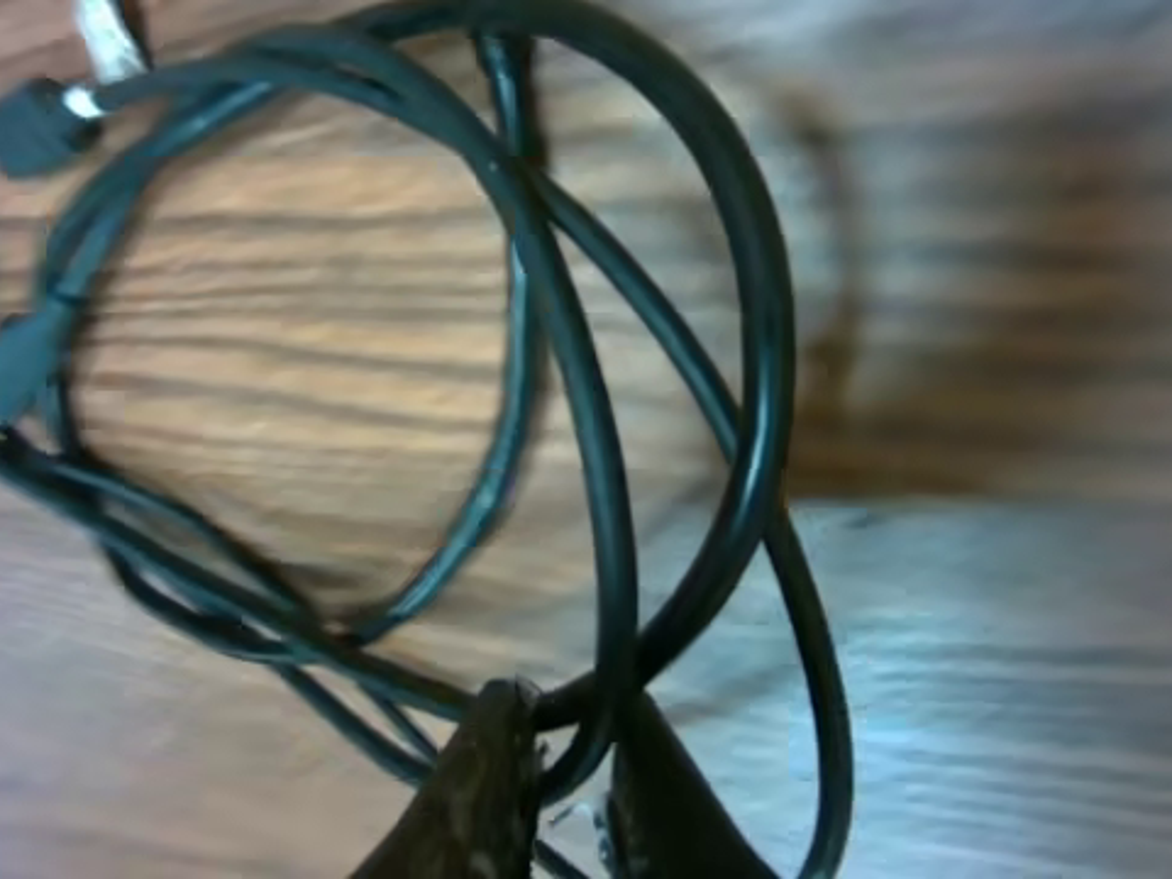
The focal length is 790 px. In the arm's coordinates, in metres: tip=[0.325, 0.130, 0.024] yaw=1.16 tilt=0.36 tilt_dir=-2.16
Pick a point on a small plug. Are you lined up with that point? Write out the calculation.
Small plug: at (37, 130)
Spot straight below the gripper: (660, 588)
Offset right in the image ~ -0.112 m
Offset up in the image ~ 0.067 m
Image right, in the arm's axes = (cos(yaw), sin(yaw)) = (cos(1.16), sin(1.16)) = (0.399, 0.917)
Image up, in the arm's axes = (-sin(yaw), cos(yaw)) = (-0.917, 0.399)
Move = offset right * image right + offset up * image up = -0.112 * (0.399, 0.917) + 0.067 * (-0.917, 0.399) = (-0.106, -0.076) m
Goal = tip + move = (0.325, 0.130) + (-0.106, -0.076) = (0.219, 0.054) m
Length of the move = sqrt((-0.106)**2 + (-0.076)**2) = 0.130 m
Lined up (within 0.02 m)? 0.130 >= 0.02, so no
